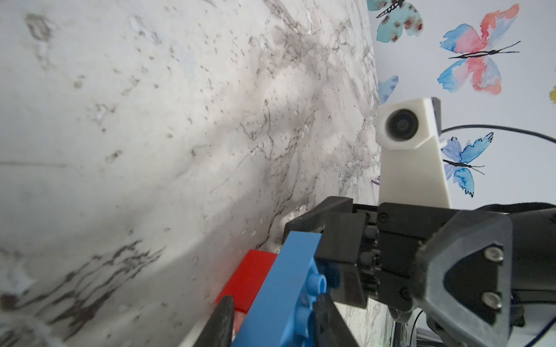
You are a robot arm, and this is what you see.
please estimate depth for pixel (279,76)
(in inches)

It's 6.3 in away.

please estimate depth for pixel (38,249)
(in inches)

It's 2.2 in away.

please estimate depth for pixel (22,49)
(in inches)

It's 2.2 in away.

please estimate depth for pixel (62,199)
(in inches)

It's 2.4 in away.

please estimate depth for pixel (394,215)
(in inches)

It's 5.7 in away.

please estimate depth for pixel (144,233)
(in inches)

It's 3.1 in away.

